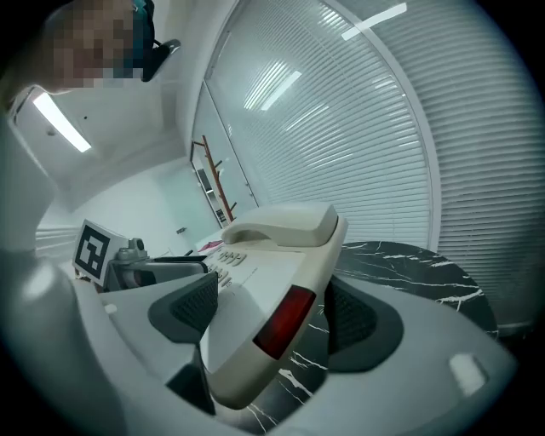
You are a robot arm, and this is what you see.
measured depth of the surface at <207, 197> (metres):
2.719
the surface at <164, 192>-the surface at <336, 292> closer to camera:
surface at <336, 292>
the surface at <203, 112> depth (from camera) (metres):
1.125
